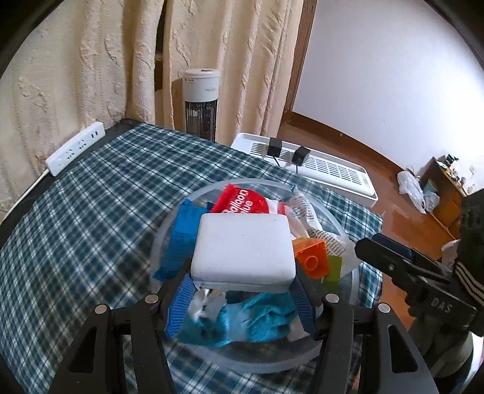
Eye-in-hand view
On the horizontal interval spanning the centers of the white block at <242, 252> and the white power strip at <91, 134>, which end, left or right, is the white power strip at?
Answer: left
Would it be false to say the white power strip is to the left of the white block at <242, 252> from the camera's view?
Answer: no
